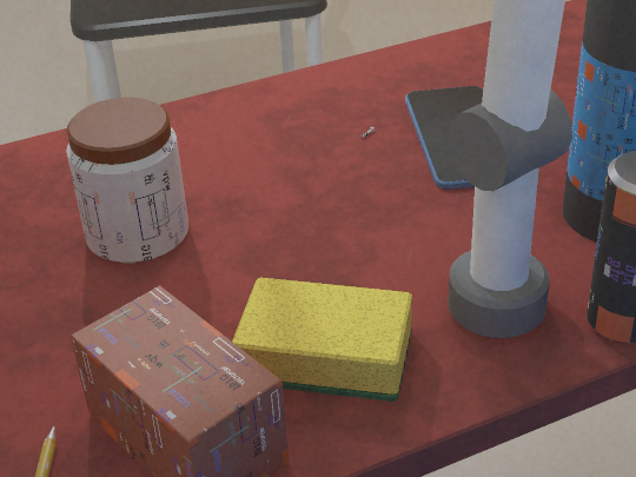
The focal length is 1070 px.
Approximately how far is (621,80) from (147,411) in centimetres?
40.2

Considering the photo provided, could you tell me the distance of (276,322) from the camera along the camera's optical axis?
73.0 centimetres

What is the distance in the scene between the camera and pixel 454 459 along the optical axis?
2.316 feet

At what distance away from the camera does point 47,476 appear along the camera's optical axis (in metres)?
0.67

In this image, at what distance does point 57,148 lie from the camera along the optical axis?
987 millimetres

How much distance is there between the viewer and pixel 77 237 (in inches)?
34.56

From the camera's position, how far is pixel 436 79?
1.06 metres

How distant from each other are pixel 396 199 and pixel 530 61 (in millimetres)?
284

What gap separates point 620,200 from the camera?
0.68 m

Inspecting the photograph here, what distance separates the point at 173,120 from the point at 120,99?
18.4 centimetres

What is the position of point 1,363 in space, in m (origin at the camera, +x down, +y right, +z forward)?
(0.089, -0.224, 0.763)

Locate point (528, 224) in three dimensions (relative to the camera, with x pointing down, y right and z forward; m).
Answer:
(-0.010, 0.143, 0.720)

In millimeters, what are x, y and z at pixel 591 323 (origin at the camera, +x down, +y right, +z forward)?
(61, 196, 758)

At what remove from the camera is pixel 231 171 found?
0.95 meters

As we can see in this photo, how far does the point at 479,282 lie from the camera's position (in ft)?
2.47
